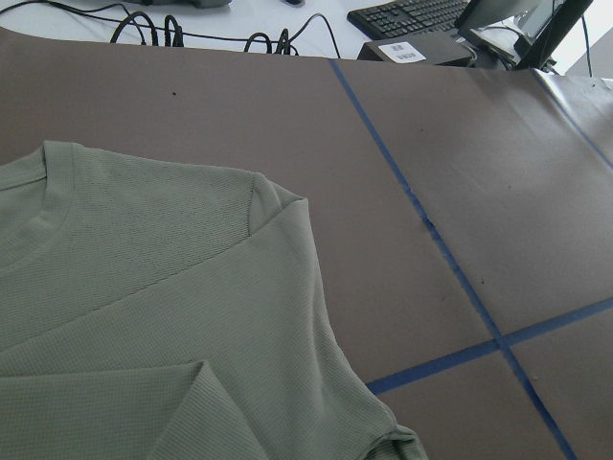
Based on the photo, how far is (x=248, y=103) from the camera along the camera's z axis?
473 millimetres

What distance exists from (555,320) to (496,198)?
15.3 cm

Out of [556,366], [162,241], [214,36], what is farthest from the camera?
[214,36]

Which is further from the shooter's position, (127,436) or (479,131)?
(479,131)

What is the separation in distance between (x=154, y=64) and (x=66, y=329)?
297 mm

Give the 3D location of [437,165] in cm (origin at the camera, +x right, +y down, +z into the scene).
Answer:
(15.2, -7.8, 51.9)

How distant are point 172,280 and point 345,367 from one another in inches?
5.51

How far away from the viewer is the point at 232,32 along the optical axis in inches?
28.90

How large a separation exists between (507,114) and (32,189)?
60.7cm

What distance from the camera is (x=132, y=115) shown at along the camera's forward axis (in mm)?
409

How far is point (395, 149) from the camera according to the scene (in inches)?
20.15

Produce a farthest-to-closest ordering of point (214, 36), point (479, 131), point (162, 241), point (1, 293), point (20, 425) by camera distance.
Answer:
point (214, 36) → point (479, 131) → point (162, 241) → point (1, 293) → point (20, 425)

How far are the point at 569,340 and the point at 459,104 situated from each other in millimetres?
347

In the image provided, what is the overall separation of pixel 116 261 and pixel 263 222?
0.120 meters

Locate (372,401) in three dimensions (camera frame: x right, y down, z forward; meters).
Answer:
(0.046, 0.118, 0.311)

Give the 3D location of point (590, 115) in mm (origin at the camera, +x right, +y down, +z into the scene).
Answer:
(479, -198, 749)

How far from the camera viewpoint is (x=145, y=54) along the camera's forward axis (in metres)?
0.467

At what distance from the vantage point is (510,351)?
388mm

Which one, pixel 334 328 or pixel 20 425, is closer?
pixel 20 425

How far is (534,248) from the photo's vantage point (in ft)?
1.594

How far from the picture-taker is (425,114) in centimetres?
57.7

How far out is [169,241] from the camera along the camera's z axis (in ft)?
1.128

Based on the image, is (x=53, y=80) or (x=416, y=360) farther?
(x=53, y=80)
